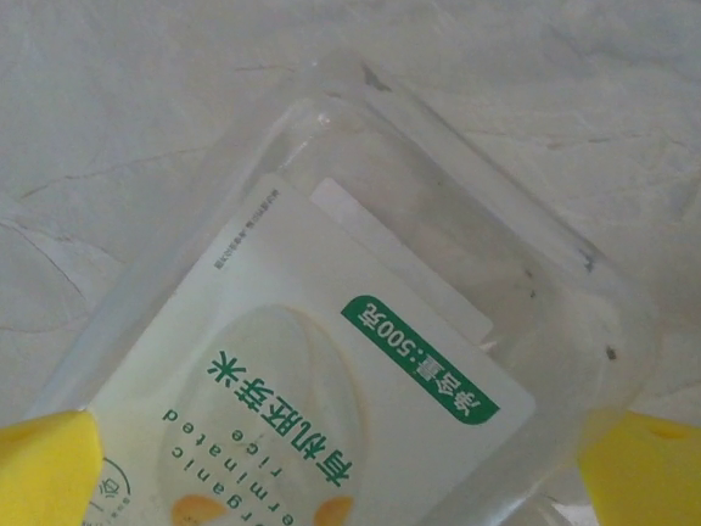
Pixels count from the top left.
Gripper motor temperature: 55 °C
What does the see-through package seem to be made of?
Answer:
It seems to be made of clear plastic.
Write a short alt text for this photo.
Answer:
A clear package with a green and white rice label lies between two yellow gripper fingers on a pale, veined surface.
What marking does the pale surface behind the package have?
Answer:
Thin, irregular vein-like lines
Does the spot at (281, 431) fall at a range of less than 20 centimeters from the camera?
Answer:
yes
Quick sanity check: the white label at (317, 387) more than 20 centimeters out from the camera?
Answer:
no
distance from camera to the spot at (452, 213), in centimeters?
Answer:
13 centimeters
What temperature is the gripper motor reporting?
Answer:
The gripper motor is reporting 55 °C.
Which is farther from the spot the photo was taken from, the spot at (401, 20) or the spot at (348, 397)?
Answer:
the spot at (401, 20)
